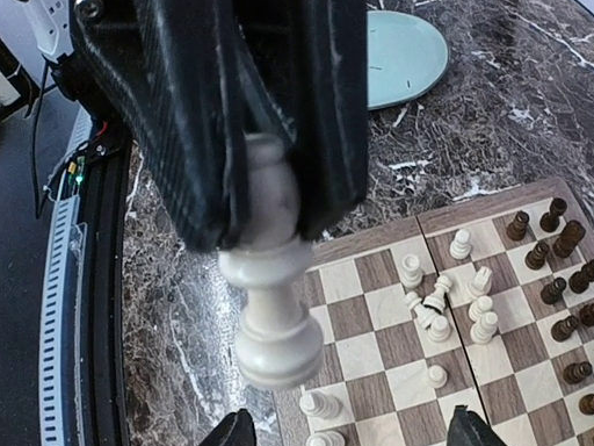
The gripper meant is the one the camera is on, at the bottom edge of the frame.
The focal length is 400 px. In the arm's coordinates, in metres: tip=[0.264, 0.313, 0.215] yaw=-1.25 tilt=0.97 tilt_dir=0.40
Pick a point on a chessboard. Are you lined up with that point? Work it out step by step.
Chessboard: pixel (392, 421)
Where the gripper would land if lowered straight down: (382, 434)
Offset right in the picture: about 0.007 m
Offset up in the picture: about 0.009 m
Picture right, in the arm's axes = (cos(yaw), sin(yaw)) = (cos(-1.25), sin(-1.25)) = (0.315, -0.949)
Picture up, in the arm's axes = (-sin(yaw), cos(yaw)) = (0.949, 0.315)
Move = offset right * picture right + offset up * picture up = 0.007 * (0.315, -0.949) + 0.009 * (0.949, 0.315) = (0.011, -0.004) m
Goal = tip + move = (0.264, 0.313) + (0.011, -0.004) = (0.275, 0.309) m
Length of the move = sqrt(0.011^2 + (-0.004)^2) = 0.012 m
Lined up (within 0.02 m)? 0.012 < 0.02, so yes
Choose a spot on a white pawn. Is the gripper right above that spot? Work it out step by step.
White pawn: pixel (460, 247)
Where the gripper would land if lowered straight down: (382, 434)
Offset right in the picture: about 0.064 m
Offset up in the picture: about 0.132 m
Picture right, in the arm's axes = (cos(yaw), sin(yaw)) = (cos(-1.25), sin(-1.25)) = (0.315, -0.949)
Picture up, in the arm's axes = (-sin(yaw), cos(yaw)) = (0.949, 0.315)
Move = offset right * picture right + offset up * picture up = 0.064 * (0.315, -0.949) + 0.132 * (0.949, 0.315) = (0.145, -0.019) m
Goal = tip + move = (0.264, 0.313) + (0.145, -0.019) = (0.409, 0.294) m
Length of the move = sqrt(0.145^2 + (-0.019)^2) = 0.146 m
Lined up (within 0.02 m)? 0.146 >= 0.02, so no
